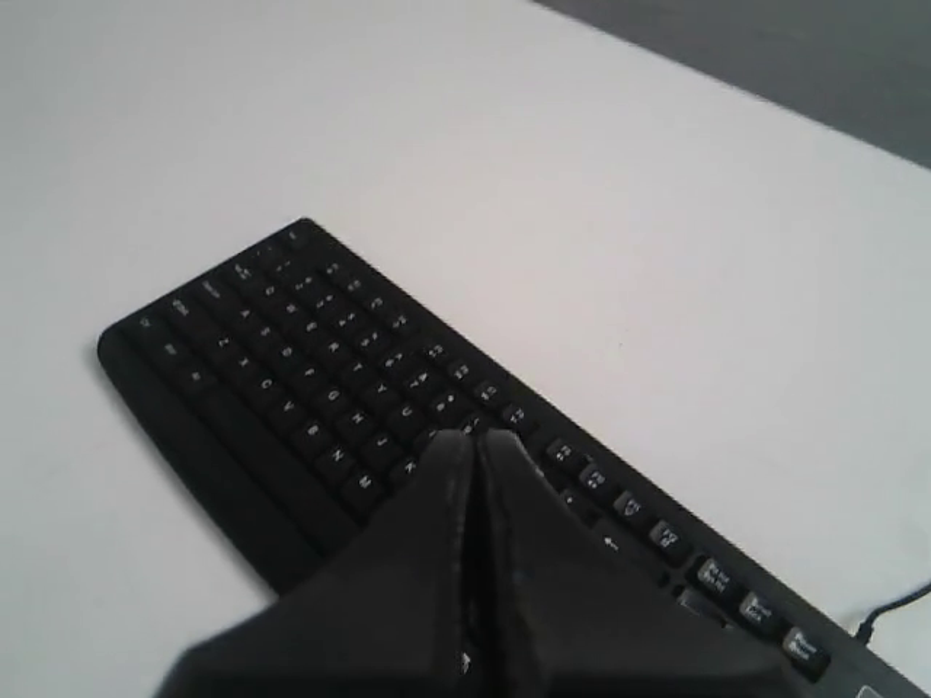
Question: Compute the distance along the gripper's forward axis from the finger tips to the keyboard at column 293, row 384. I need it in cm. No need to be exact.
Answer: 22

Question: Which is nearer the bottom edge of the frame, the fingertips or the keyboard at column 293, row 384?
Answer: the fingertips

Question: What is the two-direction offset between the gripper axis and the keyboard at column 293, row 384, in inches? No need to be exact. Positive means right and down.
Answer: [-3, 3]

